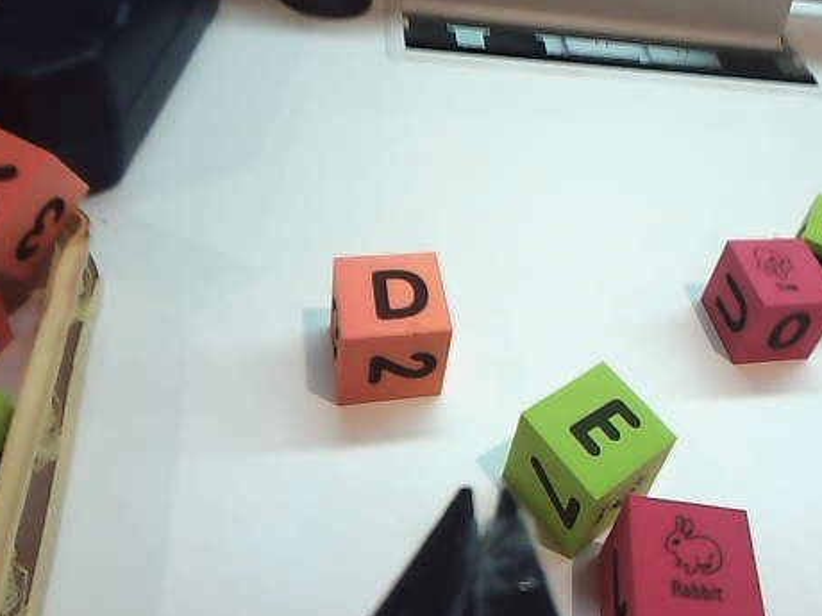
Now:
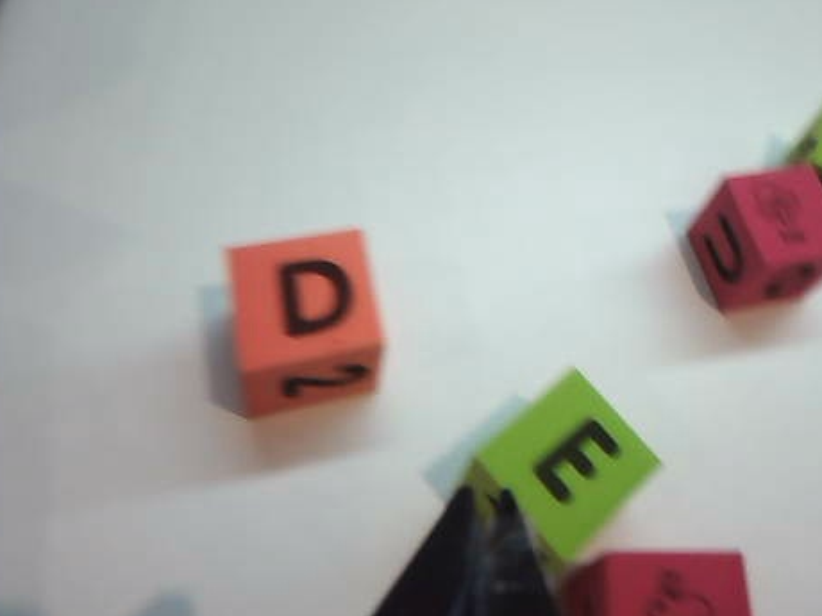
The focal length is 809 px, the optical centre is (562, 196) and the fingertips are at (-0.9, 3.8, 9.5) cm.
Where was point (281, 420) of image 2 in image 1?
[364, 408]
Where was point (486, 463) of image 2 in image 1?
[532, 423]
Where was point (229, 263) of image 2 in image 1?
[337, 268]
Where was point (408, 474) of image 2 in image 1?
[465, 458]
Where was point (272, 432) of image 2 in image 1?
[357, 418]
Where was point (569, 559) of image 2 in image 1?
[599, 499]
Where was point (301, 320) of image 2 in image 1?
[388, 308]
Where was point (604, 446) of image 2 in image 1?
[628, 420]
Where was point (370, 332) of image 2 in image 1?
[441, 321]
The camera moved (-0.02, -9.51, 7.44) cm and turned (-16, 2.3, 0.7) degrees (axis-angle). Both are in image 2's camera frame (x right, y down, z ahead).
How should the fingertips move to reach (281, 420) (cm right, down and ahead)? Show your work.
Same point in image 1: (364, 408)
Lens distortion: small
Corrected for the turn = (364, 408) rotated by (16, -2.3, -0.7) degrees = (337, 181)
Shift in y = 181 − 420 = -239 px
Pixels from centre = 181 − 196 = -15 px
Depth = (focal length × move down − pixels from centre × move ahead) / shift = (809 × (-9.51) − (-15) × 7.44) / (-239) = (-7693.59 − (-111.6)) / (-239) = -7581.99 / (-239) = 31.7 cm
Right of the camera = (x − centre x) × depth / focal length = (281 − 562) × 31.7 / 809 = -11.0 cm
Down from the camera = (y − centre y) × depth / focal length = (420 − 196) × 31.7 / 809 = 8.8 cm
From the fingertips = (right, down, depth) − fingertips = (-11.0, 8.8, 31.7) − (-0.9, 3.8, 9.5) = (-10.1, 5.0, 22.2) cm
Between the fingers? no
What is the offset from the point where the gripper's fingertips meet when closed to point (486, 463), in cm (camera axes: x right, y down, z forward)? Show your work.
Same point in image 1: (532, 423)
Lens distortion: small
Corrected for the turn = (532, 423) rotated by (16, -2.3, -0.7) degrees = (502, 192)
Shift in y = 192 − 463 = -271 px
Pixels from centre = 192 − 196 = -4 px
Depth = (focal length × move down − pixels from centre × move ahead) / shift = (809 × (-9.51) − (-4) × 7.44) / (-271) = (-7693.59 − (-29.76)) / (-271) = -7663.83 / (-271) = 28.3 cm
Right of the camera = (x − centre x) × depth / focal length = (486 − 562) × 28.3 / 809 = -2.7 cm
Down from the camera = (y − centre y) × depth / focal length = (463 − 196) × 28.3 / 809 = 9.3 cm
From the fingertips = (right, down, depth) − fingertips = (-2.7, 9.3, 28.3) − (-0.9, 3.8, 9.5) = (-1.8, 5.5, 18.8) cm
Between the fingers? no
